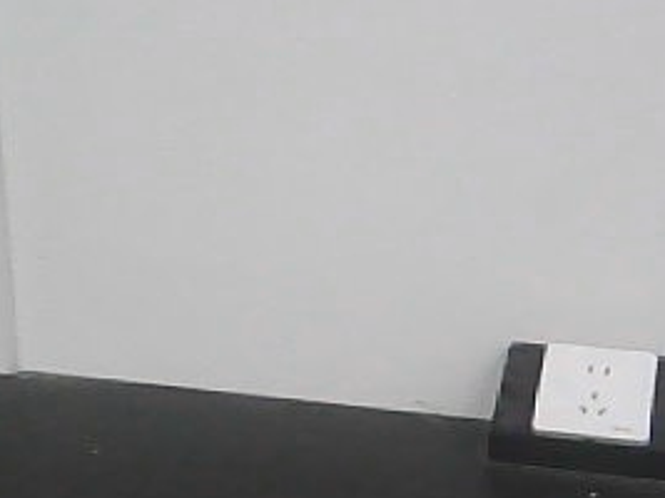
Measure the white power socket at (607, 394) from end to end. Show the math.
True size ≈ 8.5 cm
Endpoints: (538, 387), (652, 399)
Apparent size = sqrt((652 - 538)^2 + (399 - 387)^2) = 115 px
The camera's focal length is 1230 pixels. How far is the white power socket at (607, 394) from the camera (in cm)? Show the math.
Distance from the camera = focal length * true size / apparent size = 1230 * 8.5 / 115 = 90.9 cm
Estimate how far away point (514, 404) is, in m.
0.91
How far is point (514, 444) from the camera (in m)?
0.89
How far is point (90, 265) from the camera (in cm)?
100.1
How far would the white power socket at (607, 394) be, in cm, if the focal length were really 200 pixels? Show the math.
Distance from the camera = focal length * true size / apparent size = 200 * 8.5 / 115 = 14.8 cm
